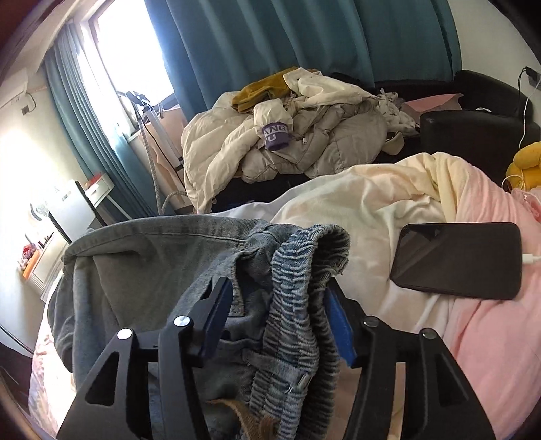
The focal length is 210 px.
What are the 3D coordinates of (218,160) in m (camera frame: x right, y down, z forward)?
(-0.208, -0.243, 0.710)

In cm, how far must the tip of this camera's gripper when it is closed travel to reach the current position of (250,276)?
1.8

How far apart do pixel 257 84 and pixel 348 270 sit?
0.781 m

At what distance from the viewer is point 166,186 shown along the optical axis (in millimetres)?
1388

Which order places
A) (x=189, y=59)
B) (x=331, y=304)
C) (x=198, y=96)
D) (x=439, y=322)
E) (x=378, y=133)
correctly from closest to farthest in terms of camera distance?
(x=331, y=304) < (x=439, y=322) < (x=378, y=133) < (x=189, y=59) < (x=198, y=96)

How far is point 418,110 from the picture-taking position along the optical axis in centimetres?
63.8

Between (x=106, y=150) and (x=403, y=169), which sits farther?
(x=106, y=150)

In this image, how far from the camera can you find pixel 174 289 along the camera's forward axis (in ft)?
0.783

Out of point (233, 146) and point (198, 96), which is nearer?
point (233, 146)

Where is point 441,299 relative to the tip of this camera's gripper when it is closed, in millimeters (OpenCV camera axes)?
(150, 29, 4)

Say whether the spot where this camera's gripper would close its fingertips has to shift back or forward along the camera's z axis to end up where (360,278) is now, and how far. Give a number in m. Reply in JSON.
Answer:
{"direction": "forward", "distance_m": 0.051}

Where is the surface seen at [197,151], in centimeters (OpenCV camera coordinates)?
(-31.6, -30.8, 76.1)

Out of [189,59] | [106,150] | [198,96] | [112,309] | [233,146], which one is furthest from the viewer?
[106,150]

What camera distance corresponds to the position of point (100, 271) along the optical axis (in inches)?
9.38

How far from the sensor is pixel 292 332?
0.325ft

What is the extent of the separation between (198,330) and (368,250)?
180mm

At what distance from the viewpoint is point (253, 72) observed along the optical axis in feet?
2.881

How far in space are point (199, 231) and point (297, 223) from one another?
4.90 inches

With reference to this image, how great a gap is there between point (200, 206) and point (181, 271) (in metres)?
0.582

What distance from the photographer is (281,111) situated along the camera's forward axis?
0.580 m

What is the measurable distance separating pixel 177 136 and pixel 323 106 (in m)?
0.944

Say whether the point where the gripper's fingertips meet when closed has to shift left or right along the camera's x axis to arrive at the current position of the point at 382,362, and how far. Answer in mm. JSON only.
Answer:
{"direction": "right", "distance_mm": 34}

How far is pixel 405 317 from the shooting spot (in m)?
0.138

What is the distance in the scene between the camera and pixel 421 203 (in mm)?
203

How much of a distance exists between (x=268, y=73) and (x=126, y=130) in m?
1.210

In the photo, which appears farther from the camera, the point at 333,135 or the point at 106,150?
the point at 106,150

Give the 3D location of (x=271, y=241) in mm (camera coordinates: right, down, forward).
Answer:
(-2, 9, 130)
